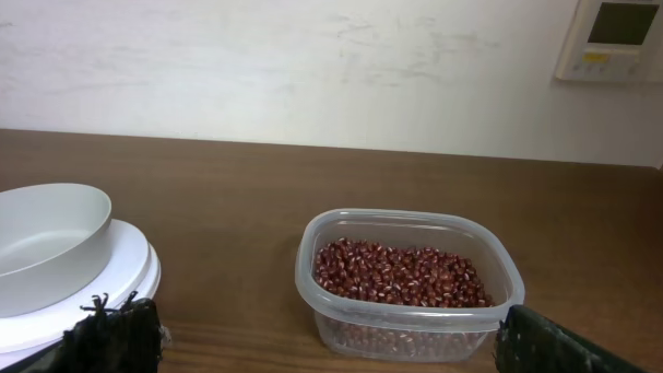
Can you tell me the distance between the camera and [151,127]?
0.623 metres

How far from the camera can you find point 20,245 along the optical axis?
299 millimetres

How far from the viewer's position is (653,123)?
0.569 metres

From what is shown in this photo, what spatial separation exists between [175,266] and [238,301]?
8.3 centimetres

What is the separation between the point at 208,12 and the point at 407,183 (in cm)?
39.1

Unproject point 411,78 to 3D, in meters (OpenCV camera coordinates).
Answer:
(0.126, -0.170, 0.558)

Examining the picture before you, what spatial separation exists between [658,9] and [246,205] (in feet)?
2.023

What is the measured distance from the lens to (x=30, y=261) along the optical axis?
29.0 centimetres

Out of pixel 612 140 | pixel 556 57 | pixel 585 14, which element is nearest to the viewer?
pixel 585 14

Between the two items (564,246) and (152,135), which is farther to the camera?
(152,135)

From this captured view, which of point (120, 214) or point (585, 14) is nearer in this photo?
point (120, 214)

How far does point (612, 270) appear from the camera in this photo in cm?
37.2

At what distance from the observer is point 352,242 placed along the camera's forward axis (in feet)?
1.030

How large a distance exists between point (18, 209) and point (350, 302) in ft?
0.951

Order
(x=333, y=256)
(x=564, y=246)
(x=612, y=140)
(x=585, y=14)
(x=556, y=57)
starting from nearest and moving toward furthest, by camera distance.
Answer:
(x=333, y=256) < (x=564, y=246) < (x=585, y=14) < (x=556, y=57) < (x=612, y=140)

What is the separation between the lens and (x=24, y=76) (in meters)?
0.590

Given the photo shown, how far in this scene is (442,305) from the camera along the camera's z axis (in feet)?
0.855

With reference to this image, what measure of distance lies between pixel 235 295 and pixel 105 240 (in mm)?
115

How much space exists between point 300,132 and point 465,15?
0.309 m

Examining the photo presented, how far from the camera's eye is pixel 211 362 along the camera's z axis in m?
0.263

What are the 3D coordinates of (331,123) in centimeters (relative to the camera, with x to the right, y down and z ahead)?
(0.0, -10.7, 60.2)

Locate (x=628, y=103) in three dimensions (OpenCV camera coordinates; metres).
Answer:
(0.474, -0.132, 0.557)

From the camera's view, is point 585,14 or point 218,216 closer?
point 218,216
